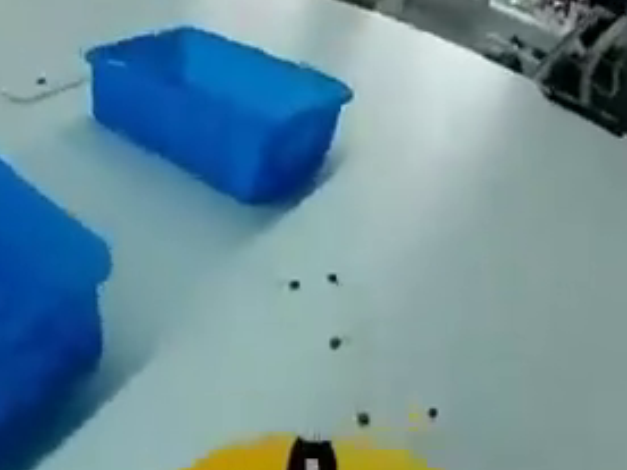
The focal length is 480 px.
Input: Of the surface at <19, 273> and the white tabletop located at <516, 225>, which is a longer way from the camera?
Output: the white tabletop located at <516, 225>
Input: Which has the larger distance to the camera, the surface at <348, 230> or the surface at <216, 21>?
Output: the surface at <216, 21>
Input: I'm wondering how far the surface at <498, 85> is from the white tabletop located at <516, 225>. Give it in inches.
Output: approximately 16.5 inches
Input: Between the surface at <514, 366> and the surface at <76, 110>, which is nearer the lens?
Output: the surface at <514, 366>
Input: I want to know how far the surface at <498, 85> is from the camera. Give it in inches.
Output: approximately 26.9 inches
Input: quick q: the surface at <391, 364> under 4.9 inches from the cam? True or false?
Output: false
